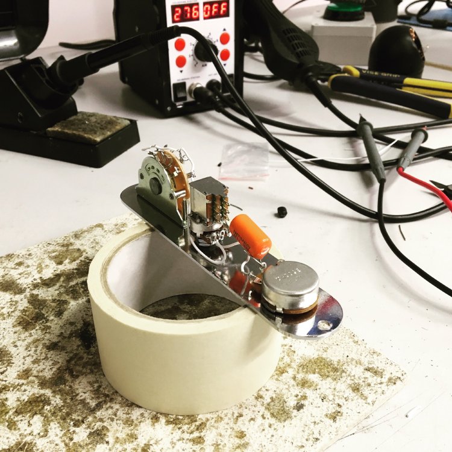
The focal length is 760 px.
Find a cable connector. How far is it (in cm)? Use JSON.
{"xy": [371, 149], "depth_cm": 57.4}
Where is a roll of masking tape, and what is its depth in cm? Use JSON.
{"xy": [171, 345], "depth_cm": 39.1}
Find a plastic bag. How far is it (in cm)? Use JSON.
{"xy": [244, 161], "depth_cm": 61.5}
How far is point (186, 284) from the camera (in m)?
0.475
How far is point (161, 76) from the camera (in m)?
0.667
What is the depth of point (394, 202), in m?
0.563
